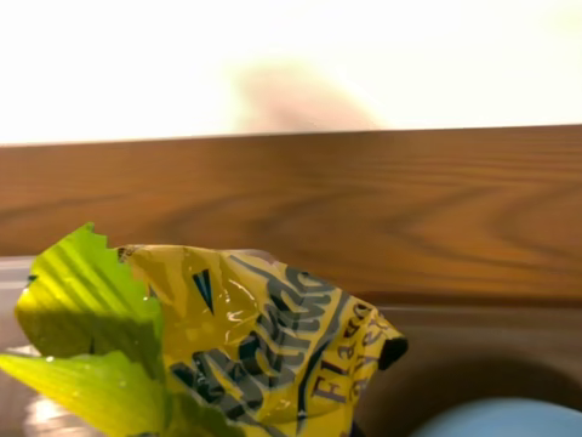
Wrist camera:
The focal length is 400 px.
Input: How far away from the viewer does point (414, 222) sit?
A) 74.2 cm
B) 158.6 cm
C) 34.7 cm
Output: C)
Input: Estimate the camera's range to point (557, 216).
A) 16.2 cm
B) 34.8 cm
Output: B)
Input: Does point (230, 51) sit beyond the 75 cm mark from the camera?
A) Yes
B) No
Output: B)
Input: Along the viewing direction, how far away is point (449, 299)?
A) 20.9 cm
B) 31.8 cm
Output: B)
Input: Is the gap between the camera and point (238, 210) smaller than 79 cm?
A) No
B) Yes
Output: B)
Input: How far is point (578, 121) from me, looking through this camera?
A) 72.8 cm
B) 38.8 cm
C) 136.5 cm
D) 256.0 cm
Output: B)
